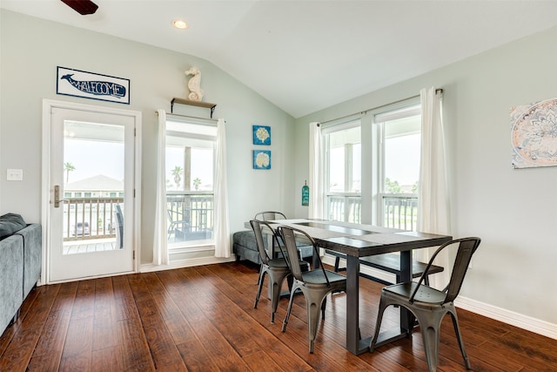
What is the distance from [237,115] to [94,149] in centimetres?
202

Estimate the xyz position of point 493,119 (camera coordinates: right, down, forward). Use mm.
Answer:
(1909, -586, 2650)

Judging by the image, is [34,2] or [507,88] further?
[34,2]

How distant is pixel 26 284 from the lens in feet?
8.88

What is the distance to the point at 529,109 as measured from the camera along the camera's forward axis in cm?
243

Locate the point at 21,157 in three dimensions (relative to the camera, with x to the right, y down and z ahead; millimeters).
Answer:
(-2858, -319, 3324)

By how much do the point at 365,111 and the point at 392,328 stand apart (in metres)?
2.58

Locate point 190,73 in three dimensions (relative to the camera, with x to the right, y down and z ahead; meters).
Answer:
(-1.24, -1.58, 4.21)

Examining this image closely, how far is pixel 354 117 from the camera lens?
4.03m

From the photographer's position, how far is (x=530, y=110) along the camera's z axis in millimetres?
2424

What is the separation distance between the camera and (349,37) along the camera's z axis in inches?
122

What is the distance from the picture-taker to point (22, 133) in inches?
131

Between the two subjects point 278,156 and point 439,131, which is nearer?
point 439,131

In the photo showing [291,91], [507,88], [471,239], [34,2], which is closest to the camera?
[471,239]

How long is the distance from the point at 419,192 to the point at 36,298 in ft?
13.2

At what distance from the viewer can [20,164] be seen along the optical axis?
3.32m

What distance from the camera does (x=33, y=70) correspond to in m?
3.40

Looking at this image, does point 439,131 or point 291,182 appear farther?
point 291,182

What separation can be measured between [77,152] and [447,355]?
4187mm

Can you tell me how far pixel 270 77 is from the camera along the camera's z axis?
4.32 metres

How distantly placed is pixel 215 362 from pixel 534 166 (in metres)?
2.80

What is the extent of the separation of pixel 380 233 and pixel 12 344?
2853 mm

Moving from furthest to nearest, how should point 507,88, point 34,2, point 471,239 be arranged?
point 34,2
point 507,88
point 471,239
